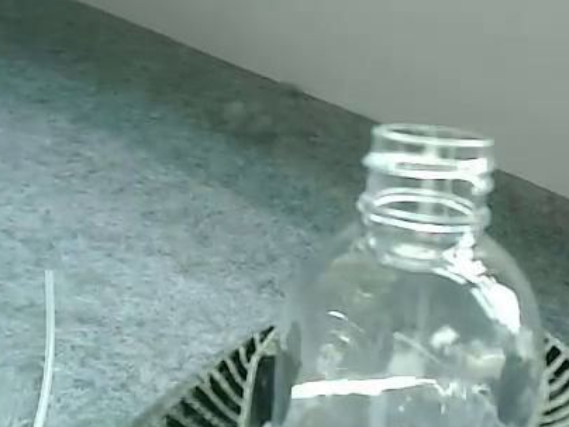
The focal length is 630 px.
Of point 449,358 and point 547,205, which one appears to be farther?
point 547,205

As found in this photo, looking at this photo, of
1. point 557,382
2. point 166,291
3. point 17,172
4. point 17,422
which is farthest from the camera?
point 17,172

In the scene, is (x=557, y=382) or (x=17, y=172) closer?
(x=557, y=382)

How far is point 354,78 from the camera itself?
0.50 m

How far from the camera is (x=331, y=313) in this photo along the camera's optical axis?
4.04 inches

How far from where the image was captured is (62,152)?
39.7 centimetres

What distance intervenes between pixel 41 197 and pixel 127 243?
0.189ft

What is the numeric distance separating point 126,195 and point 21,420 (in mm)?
151

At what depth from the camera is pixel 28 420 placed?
0.24 m

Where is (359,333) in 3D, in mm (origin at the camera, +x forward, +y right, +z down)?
(100, 12, 19)

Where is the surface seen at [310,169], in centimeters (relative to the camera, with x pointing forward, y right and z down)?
(42.6, 1.7, -2.9)

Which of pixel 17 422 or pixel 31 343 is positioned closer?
pixel 17 422

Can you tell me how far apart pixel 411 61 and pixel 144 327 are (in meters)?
0.29

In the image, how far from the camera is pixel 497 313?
0.319 feet

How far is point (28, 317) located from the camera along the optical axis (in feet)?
0.94

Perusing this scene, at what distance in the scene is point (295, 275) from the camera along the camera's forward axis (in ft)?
1.09

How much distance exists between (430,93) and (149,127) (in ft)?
0.67

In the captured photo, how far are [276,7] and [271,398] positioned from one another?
1.464ft

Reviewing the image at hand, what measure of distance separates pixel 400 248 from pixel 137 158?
32.5 centimetres

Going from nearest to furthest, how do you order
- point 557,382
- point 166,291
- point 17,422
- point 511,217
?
point 557,382, point 17,422, point 166,291, point 511,217

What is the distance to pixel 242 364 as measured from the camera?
0.11 m

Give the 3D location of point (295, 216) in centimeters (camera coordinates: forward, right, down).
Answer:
(37.8, 0.6, 0.2)

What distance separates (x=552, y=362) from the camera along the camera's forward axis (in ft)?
0.32
